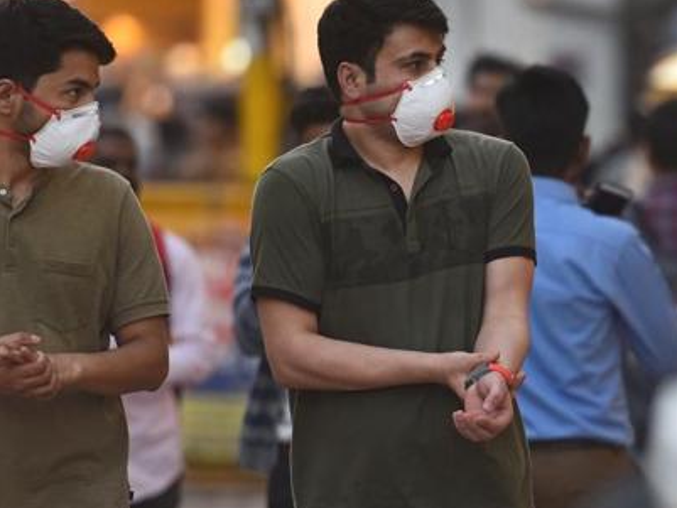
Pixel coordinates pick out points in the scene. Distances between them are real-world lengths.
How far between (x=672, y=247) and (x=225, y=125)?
86.7 ft

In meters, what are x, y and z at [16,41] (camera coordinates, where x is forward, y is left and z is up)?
(10.51, 0.68, 0.45)

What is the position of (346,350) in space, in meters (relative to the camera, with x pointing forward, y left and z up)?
(10.04, -0.02, -0.19)

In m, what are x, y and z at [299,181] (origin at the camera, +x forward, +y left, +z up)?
(10.33, 0.08, 0.15)

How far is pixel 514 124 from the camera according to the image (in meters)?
12.9

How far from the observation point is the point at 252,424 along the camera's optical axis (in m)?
14.5

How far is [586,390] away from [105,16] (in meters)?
44.3

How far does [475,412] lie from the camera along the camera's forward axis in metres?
9.81

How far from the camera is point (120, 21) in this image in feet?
187

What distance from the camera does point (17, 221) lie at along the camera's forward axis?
10.4 metres

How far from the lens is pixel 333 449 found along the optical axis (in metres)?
10.3

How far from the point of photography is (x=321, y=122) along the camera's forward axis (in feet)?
47.7

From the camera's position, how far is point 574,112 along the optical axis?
12922 mm

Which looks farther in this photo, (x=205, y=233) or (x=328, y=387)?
(x=205, y=233)

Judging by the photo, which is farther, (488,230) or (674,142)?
(674,142)

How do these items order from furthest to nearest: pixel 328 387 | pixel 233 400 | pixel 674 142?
pixel 233 400, pixel 674 142, pixel 328 387

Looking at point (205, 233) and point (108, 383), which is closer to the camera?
point (108, 383)

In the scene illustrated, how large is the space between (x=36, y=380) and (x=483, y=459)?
94cm

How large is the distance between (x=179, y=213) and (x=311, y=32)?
1543cm

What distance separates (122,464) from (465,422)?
104 cm

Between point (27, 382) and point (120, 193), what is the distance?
787 mm

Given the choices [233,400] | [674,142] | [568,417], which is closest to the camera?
[568,417]

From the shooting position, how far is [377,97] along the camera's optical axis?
34.4ft
